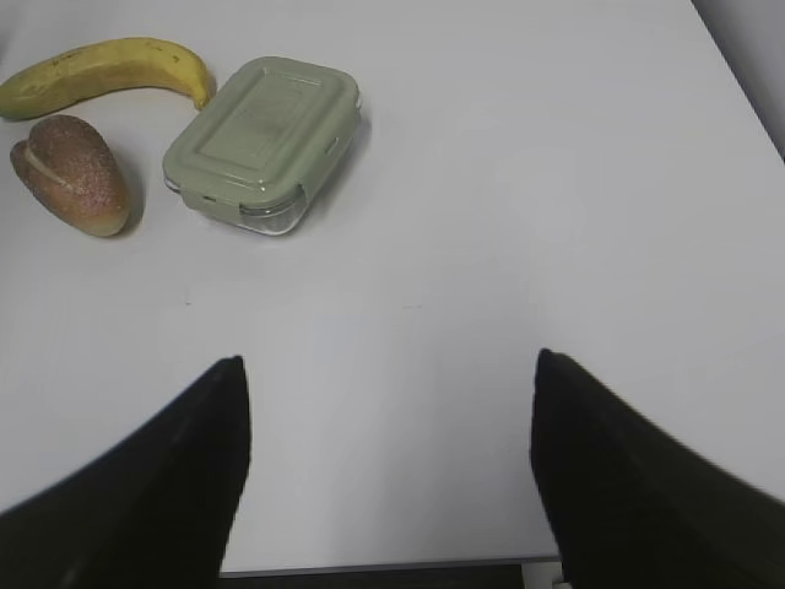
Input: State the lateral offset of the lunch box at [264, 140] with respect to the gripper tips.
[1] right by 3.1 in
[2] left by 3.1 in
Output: [2]
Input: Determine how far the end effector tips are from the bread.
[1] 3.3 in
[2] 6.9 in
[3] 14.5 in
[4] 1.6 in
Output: [3]
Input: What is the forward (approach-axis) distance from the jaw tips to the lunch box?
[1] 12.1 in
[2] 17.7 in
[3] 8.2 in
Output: [1]
